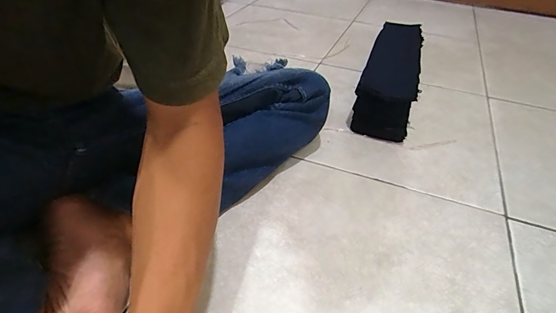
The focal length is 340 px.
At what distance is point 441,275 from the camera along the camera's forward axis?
0.395 meters

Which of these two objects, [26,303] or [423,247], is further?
[423,247]

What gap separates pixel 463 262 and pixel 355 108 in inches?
12.78

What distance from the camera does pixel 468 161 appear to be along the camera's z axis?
0.570m

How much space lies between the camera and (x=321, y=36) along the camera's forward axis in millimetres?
1070

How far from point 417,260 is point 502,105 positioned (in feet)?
1.664

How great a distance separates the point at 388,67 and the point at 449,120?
0.171 metres

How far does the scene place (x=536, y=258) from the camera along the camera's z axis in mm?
427

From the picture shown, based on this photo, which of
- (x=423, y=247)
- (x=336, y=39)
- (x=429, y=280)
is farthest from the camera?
(x=336, y=39)

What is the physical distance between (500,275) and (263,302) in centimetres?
28.4

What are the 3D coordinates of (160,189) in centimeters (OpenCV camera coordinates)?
(-9.7, 2.8, 27.3)

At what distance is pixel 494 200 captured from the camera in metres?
0.498

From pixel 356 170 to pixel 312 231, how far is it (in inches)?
5.93

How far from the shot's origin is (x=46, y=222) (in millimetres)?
337

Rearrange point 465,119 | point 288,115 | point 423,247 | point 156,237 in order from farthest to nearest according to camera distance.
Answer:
point 465,119
point 288,115
point 423,247
point 156,237

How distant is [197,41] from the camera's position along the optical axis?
0.261 metres

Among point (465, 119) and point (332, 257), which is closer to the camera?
point (332, 257)

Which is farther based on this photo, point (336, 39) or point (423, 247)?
point (336, 39)

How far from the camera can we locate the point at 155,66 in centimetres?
25.6

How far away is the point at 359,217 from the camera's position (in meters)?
0.472

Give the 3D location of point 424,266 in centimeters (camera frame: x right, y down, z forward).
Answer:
(17.9, 13.5, 40.6)

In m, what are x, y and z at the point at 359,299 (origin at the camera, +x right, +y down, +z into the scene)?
(0.091, 0.161, 0.371)

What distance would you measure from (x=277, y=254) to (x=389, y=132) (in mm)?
330
